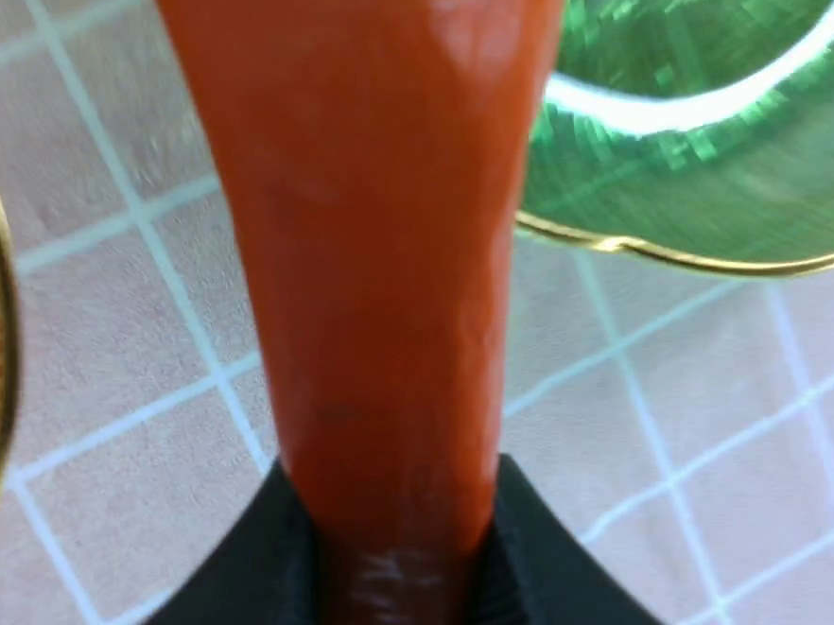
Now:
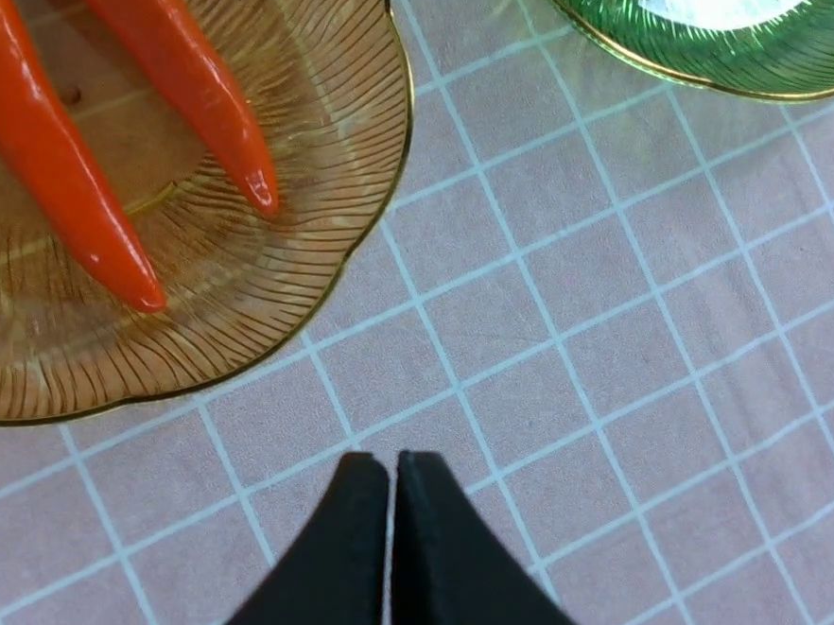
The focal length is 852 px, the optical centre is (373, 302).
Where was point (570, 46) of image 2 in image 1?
hidden
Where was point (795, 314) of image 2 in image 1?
[747, 578]
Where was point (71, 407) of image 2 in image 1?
out of view
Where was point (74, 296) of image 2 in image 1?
out of view
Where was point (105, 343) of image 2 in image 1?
out of view
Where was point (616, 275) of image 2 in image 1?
hidden
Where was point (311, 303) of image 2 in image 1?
out of view
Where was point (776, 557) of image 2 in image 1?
out of view
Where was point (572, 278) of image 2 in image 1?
hidden
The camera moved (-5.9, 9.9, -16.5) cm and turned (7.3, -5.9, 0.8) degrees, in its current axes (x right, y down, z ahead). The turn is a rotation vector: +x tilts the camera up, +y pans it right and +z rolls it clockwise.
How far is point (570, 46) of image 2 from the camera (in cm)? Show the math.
In image 1: hidden, so can't triangulate
Depth ≈ 37.1 cm
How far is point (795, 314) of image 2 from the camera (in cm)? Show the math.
In image 1: (747, 578)
Lens distortion: small
Without the rotation = (747, 578) rotated by (-7.3, 5.9, -0.8) degrees = (886, 717)
Disparity in y = 717 - 314 = 403 px
Pixels from centre = 717 - 302 = 415 px
Depth = (focal length · move down - pixels from centre · move ahead) / disparity = (852 · 9.9 - 415 · (-16.5)) / 403 = (8434.8 - (-6847.5)) / 403 = 15282.3 / 403 = 37.9 cm
